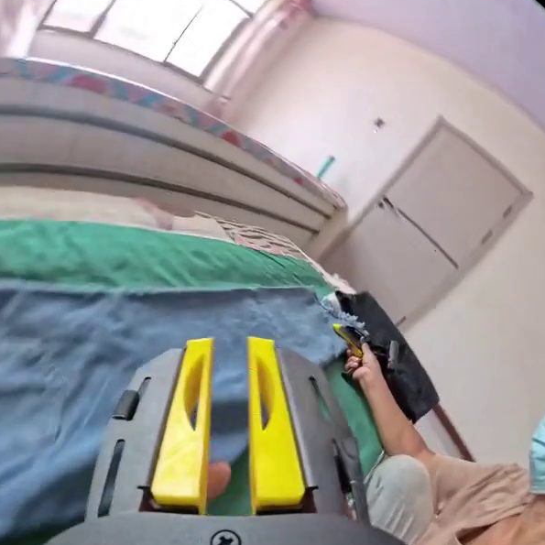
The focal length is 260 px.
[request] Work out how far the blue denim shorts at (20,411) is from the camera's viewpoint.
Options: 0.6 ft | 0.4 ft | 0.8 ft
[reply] 0.6 ft
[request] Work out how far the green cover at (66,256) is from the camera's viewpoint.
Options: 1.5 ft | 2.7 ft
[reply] 1.5 ft
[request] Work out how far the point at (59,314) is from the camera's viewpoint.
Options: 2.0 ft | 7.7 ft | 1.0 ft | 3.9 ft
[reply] 1.0 ft
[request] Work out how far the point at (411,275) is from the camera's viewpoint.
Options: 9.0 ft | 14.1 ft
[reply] 9.0 ft
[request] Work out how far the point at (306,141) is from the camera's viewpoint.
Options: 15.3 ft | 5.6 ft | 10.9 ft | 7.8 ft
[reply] 10.9 ft
